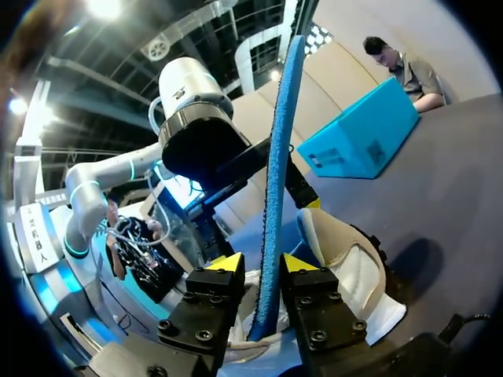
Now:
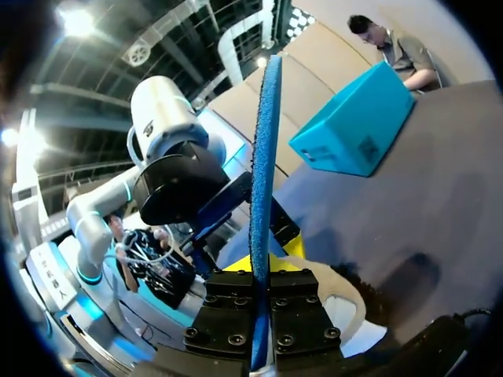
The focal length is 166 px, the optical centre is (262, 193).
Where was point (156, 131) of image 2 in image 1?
[186, 95]
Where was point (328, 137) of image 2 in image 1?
[338, 137]
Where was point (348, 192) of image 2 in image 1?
[354, 192]
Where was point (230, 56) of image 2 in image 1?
[245, 66]
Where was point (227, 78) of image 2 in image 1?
[240, 87]
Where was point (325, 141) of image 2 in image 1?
[335, 143]
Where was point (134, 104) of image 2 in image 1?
[162, 78]
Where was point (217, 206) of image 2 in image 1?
[238, 166]
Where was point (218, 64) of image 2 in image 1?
[233, 71]
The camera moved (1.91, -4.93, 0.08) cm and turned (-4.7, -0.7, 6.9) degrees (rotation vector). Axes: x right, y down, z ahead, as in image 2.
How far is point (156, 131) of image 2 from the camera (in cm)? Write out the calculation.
Match in image 1: (186, 95)
Lens distortion: too large to triangulate
Estimated depth ≈ 15.7 cm
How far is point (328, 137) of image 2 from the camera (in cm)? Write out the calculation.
Match in image 1: (338, 137)
Lens distortion: too large to triangulate
Estimated depth ≈ 29.5 cm
